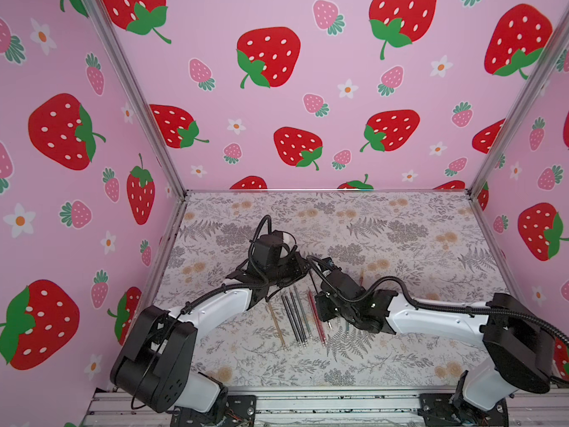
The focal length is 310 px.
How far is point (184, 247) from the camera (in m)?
1.07
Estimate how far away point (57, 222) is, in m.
0.68
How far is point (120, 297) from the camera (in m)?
0.90
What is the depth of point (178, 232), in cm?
111.9
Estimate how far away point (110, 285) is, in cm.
83.7
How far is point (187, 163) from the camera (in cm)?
116.1
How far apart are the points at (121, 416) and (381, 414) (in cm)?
64.6
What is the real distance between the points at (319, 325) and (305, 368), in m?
0.12
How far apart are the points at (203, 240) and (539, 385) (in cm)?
97.7
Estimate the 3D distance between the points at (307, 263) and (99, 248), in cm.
55.4
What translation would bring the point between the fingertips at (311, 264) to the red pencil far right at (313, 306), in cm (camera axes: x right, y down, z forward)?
0.6, 13.3, 4.7
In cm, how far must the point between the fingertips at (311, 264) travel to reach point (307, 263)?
1.3
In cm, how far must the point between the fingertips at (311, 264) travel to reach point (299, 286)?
13.3
